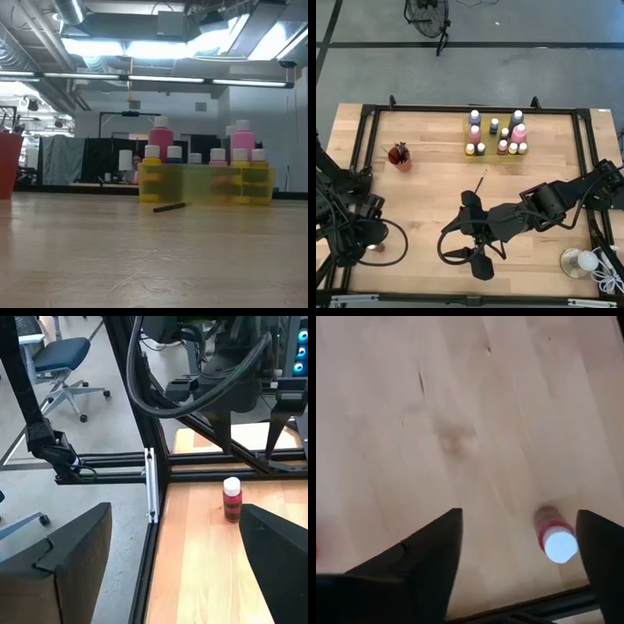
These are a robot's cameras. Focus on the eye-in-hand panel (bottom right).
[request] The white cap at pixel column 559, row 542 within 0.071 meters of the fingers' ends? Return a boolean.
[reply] false
